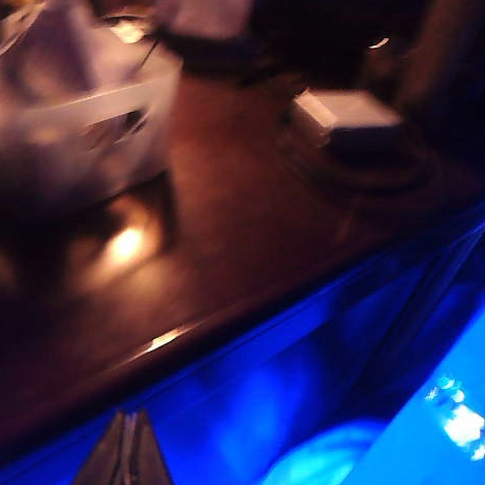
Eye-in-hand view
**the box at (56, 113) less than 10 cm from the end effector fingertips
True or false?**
False.

